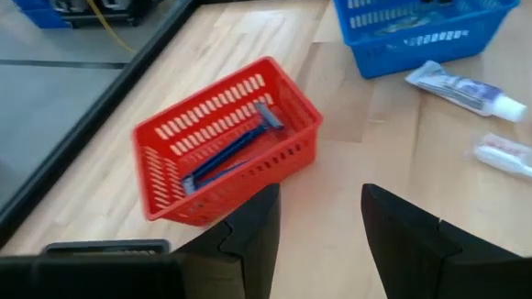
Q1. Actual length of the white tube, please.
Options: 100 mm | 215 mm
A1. 100 mm

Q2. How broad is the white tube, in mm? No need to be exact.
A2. 24 mm

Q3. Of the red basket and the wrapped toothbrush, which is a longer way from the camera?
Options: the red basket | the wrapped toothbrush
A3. the red basket

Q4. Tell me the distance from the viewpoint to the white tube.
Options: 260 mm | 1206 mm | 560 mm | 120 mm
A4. 260 mm

